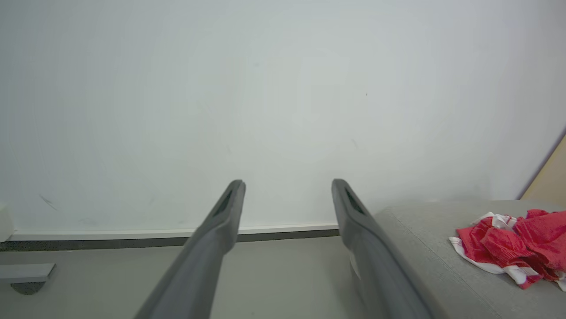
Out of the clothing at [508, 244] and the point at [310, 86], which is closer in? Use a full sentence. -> Of the two, the clothing at [508, 244] and the point at [310, 86], the one nearest the camera is the clothing at [508, 244].
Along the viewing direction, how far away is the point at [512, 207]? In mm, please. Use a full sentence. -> In this image, the depth of the point at [512, 207] is roughly 669mm.
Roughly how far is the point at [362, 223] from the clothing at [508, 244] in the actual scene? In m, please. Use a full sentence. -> The 3D distance between the point at [362, 223] and the clothing at [508, 244] comes to 0.521m.
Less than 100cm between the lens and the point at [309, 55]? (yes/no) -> yes
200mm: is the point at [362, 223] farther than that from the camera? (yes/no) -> no
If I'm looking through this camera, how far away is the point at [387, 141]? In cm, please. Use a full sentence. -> The distance from the camera to the point at [387, 141] is 77.3cm.
